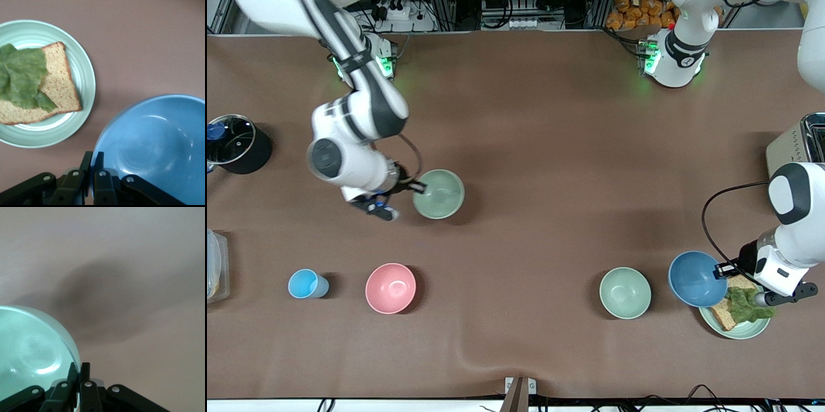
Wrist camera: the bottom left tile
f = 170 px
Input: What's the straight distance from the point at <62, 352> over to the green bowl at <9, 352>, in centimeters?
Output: 6.2 centimeters
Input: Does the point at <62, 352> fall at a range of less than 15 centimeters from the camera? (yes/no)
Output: no
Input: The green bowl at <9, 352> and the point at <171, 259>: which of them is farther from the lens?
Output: the point at <171, 259>
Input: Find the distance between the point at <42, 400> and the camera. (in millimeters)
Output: 105 millimeters
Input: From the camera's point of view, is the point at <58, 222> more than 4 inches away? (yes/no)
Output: yes
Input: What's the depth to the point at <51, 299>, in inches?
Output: 10.1 inches
